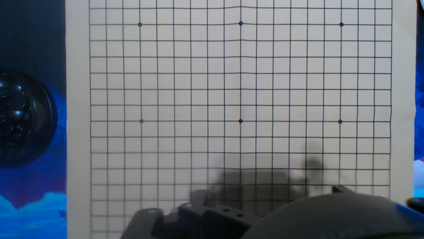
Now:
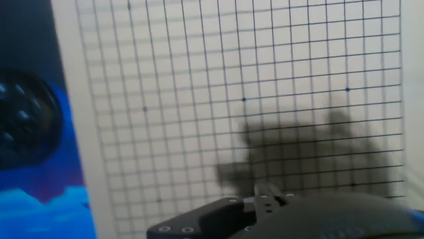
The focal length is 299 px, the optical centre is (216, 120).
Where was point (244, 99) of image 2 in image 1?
[241, 121]
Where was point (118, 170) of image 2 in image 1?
[103, 180]
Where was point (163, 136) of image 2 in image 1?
[156, 149]
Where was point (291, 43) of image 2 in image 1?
[287, 75]
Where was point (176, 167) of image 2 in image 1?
[164, 182]
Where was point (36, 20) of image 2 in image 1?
[46, 24]
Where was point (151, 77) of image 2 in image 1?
[152, 92]
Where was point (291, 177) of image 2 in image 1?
[277, 203]
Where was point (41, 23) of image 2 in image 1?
[51, 27]
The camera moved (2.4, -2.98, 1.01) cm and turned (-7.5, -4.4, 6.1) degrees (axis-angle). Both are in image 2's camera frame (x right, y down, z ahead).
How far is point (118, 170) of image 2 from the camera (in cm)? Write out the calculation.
In image 1: (103, 180)
Lens distortion: small
Corrected for the turn = (103, 180) rotated by (7.5, 4.4, -6.1) degrees = (135, 149)
Parallax in y = 149 - 170 = -21 px
Pixels from centre = 149 - 120 = 29 px
Depth = (focal length * move down - pixels from centre * move ahead) / parallax = (299 * (-2.98) - 29 * 1.01) / (-21) = (-891.02 - 29.29) / (-21) = -920.31 / (-21) = 43.8 cm
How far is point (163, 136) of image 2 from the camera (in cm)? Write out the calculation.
In image 1: (156, 149)
Lens distortion: small
Corrected for the turn = (156, 149) rotated by (7.5, 4.4, -6.1) degrees = (181, 115)
Parallax in y = 115 - 136 = -21 px
Pixels from centre = 115 - 120 = -5 px
Depth = (focal length * move down - pixels from centre * move ahead) / parallax = (299 * (-2.98) - (-5) * 1.01) / (-21) = (-891.02 - (-5.05)) / (-21) = -885.97 / (-21) = 42.2 cm
